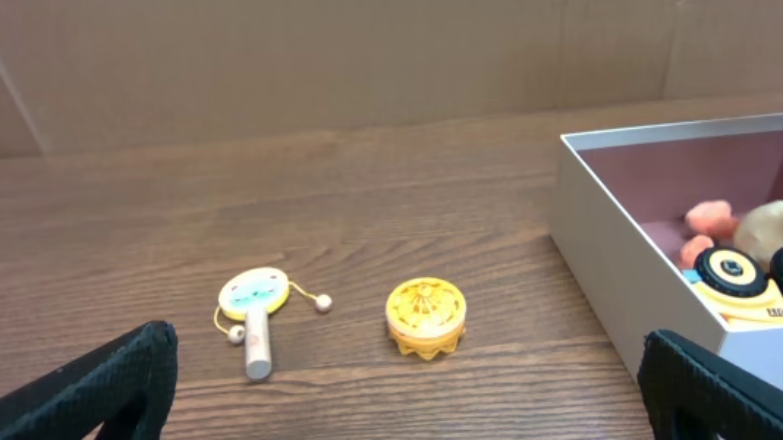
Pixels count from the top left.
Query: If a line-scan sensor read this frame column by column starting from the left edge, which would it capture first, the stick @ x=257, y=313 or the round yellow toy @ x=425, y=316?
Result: the stick
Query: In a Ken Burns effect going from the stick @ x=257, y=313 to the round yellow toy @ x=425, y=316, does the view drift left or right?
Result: right
